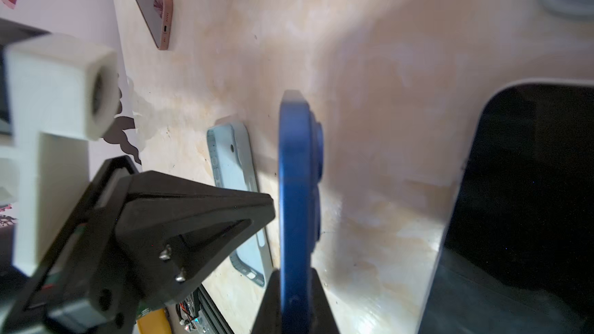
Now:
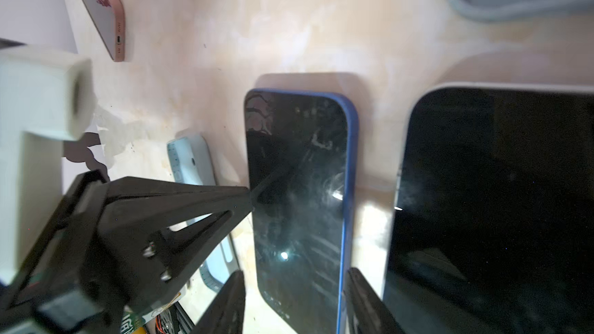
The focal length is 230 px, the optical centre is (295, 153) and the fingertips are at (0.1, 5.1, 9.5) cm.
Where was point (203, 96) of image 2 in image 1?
[249, 85]
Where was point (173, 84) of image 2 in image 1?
[217, 73]
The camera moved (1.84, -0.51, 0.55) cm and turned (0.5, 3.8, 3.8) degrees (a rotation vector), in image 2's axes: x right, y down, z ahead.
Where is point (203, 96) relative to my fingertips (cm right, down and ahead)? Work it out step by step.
In image 1: (249, 85)
Lens distortion: small
Corrected for the turn = (249, 85) rotated by (-0.5, -3.8, -3.8) degrees = (229, 90)
Shift in x = 229 - 203 = 26 px
Pixels from centre = 229 - 295 = -66 px
Depth = (focal length · move right - pixels from centre · move ahead) / shift = (230 · 1.84 - (-66) · 0.55) / 26 = (423.2 - (-36.3)) / 26 = 459.5 / 26 = 17.7 cm
Right of the camera ≈ -7.1 cm
Down from the camera ≈ -4.1 cm
Offset = (right, down, depth) - fingertips = (-7.1, -4.1, 17.7) - (0.1, 5.1, 9.5) = (-7.2, -9.2, 8.2) cm
Between the fingers? no
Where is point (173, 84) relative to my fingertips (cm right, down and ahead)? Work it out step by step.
In image 1: (217, 73)
Lens distortion: small
Corrected for the turn = (217, 73) rotated by (-0.5, -3.8, -3.8) degrees = (195, 79)
Shift in x = 195 - 173 = 22 px
Pixels from centre = 195 - 295 = -100 px
Depth = (focal length · move right - pixels from centre · move ahead) / shift = (230 · 1.84 - (-100) · 0.55) / 22 = (423.2 - (-55)) / 22 = 478.2 / 22 = 21.7 cm
Right of the camera ≈ -11.5 cm
Down from the camera ≈ -6.0 cm
Offset = (right, down, depth) - fingertips = (-11.5, -6.0, 21.7) - (0.1, 5.1, 9.5) = (-11.6, -11.1, 12.2) cm
Between the fingers? no
